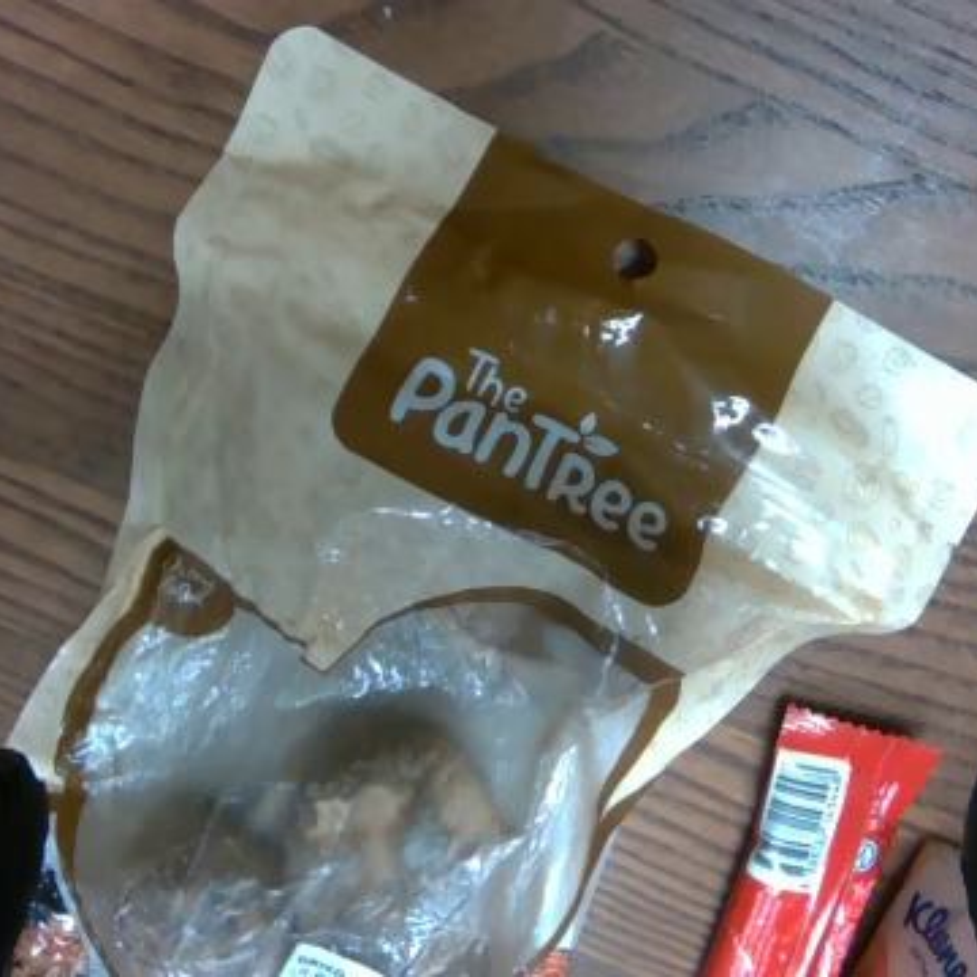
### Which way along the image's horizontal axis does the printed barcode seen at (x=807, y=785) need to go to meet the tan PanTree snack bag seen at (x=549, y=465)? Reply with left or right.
Left.

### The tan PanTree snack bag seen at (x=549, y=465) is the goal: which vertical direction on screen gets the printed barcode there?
Up.

